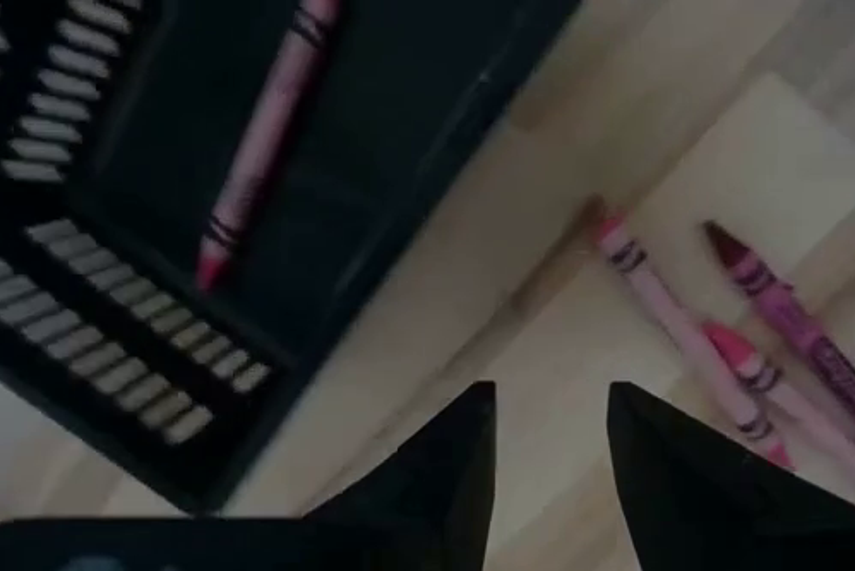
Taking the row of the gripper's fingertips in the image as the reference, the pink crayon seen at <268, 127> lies above it.
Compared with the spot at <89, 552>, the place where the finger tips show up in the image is higher.
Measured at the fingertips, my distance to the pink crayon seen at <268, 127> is 11 cm.
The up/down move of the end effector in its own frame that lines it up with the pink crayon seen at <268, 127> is 5 cm up.
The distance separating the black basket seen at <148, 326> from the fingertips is 12 cm.
